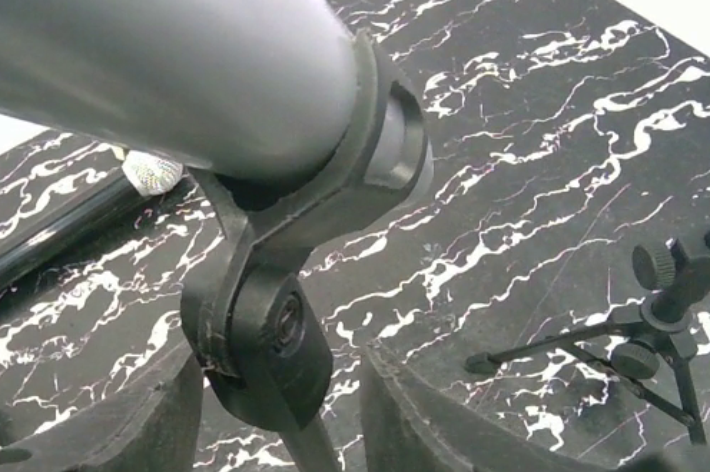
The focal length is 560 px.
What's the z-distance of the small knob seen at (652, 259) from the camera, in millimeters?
234 millimeters
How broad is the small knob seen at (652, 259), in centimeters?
1.6 centimeters
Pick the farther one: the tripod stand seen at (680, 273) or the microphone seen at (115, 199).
the microphone
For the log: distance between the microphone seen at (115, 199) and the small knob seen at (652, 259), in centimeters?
42.3 centimeters
